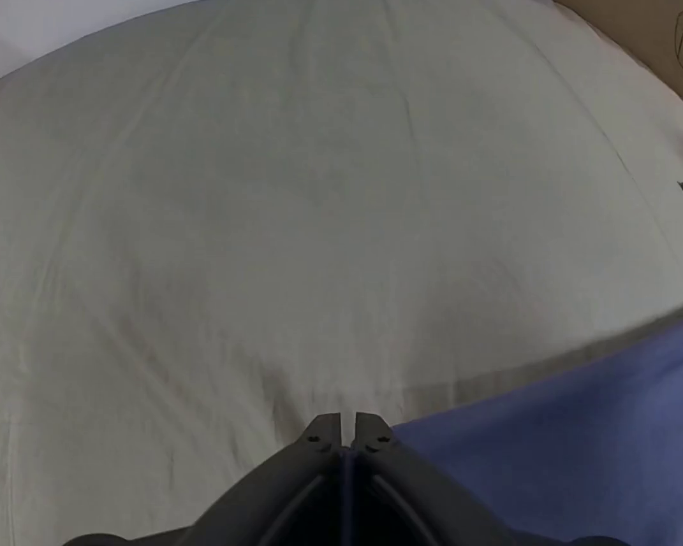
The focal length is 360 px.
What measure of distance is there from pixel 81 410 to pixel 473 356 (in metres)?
0.224

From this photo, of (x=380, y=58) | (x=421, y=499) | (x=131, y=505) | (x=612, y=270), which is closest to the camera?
(x=421, y=499)

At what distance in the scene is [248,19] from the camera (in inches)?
17.59

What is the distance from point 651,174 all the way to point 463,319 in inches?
11.27

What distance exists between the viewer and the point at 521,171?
0.854 ft

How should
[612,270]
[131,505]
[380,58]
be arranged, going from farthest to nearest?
[380,58] > [612,270] > [131,505]

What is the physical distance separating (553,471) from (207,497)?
172 millimetres

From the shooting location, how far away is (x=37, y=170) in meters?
0.280

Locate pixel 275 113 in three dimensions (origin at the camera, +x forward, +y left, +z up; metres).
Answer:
(0.300, 0.060, 0.143)

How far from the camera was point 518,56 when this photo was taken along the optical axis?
1.262ft

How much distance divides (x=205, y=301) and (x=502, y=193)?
21.6cm

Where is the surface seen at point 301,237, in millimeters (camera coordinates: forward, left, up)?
(226, 25, 22)

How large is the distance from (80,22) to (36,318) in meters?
0.722

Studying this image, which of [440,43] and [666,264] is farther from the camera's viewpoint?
[440,43]

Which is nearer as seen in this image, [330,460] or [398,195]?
[330,460]

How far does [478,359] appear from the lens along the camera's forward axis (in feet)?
0.600

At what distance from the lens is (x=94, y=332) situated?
191mm

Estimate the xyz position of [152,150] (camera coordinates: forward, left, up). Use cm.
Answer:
(28.0, 16.7, 10.7)

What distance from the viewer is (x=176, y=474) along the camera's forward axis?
15.2 centimetres

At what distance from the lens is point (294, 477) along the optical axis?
0.242 ft

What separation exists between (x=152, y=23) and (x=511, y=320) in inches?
27.61

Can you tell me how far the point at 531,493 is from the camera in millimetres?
141

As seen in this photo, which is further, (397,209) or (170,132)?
(170,132)
